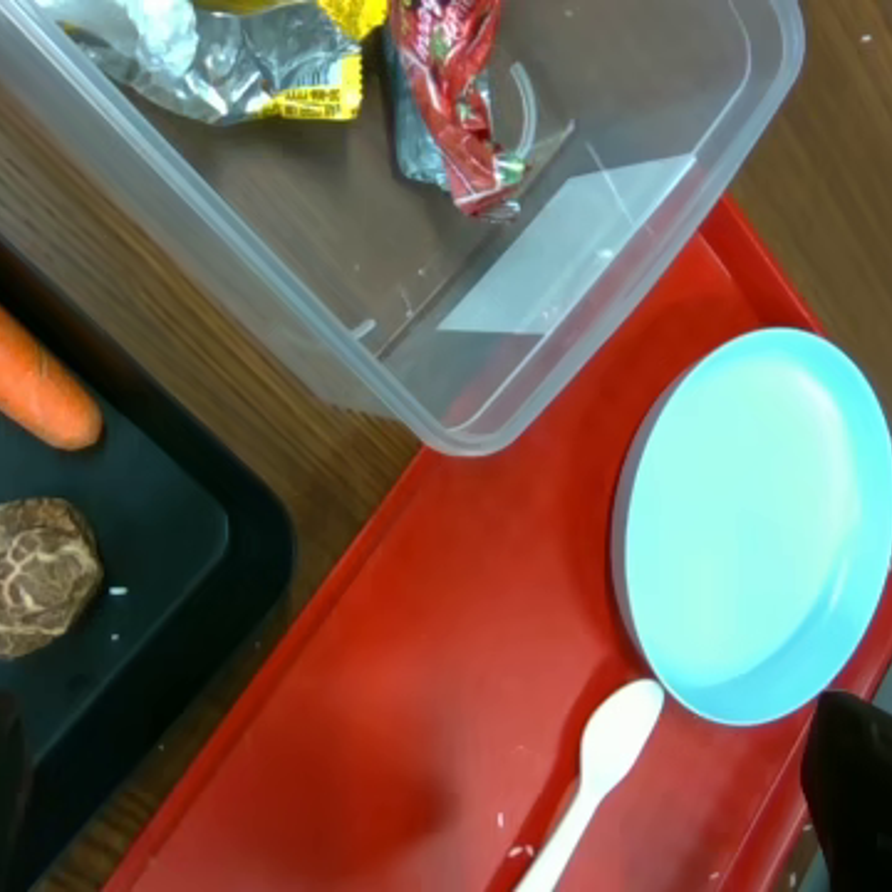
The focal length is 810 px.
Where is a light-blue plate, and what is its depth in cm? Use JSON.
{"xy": [754, 506], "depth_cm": 39.3}
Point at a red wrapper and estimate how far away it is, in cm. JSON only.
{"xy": [439, 53], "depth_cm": 28.1}
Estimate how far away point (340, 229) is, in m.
0.29
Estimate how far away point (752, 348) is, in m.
0.37
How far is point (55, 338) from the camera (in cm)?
23.1
